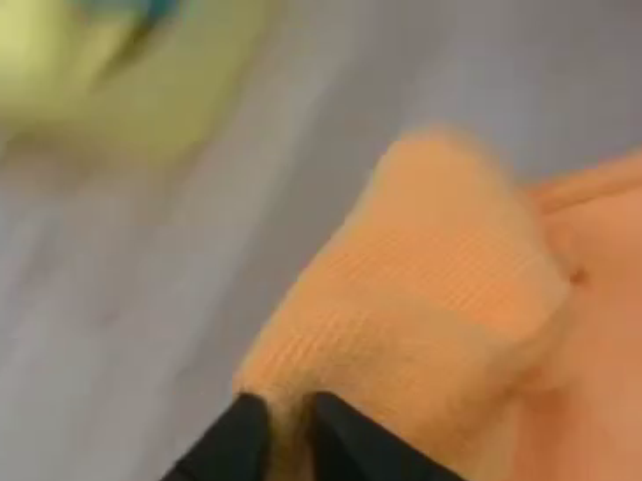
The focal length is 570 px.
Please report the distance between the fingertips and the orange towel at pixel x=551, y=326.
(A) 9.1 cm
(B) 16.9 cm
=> A
